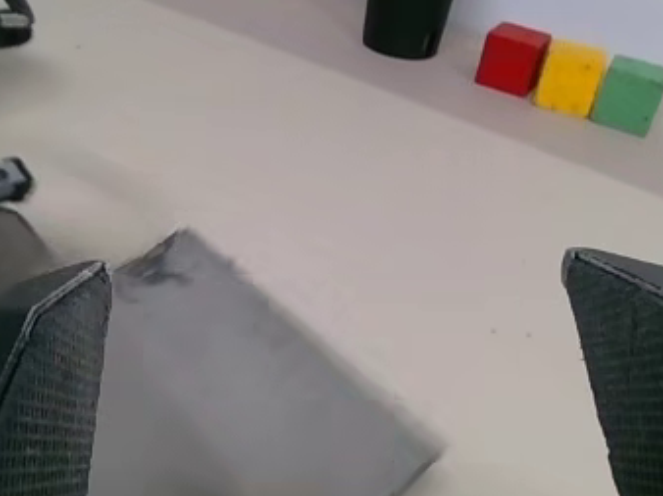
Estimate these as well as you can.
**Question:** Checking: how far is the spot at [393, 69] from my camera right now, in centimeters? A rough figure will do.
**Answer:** 58

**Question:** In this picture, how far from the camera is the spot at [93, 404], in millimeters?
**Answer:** 93

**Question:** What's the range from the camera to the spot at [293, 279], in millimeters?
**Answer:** 320

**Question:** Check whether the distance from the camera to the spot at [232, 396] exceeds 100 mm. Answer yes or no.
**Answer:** yes

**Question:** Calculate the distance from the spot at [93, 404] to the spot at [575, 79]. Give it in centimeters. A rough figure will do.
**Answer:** 51

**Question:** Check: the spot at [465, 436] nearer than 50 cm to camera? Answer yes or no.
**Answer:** yes

